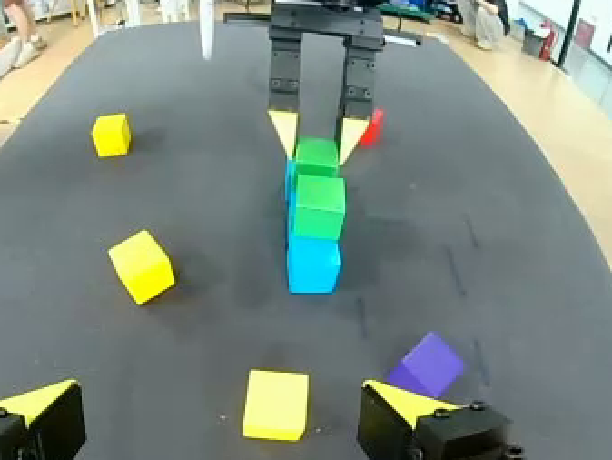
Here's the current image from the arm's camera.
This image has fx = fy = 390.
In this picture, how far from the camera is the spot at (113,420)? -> About 17.9 centimeters
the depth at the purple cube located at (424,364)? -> About 19.7 centimeters
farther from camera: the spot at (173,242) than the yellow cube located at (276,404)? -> Yep
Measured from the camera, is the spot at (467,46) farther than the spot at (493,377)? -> Yep
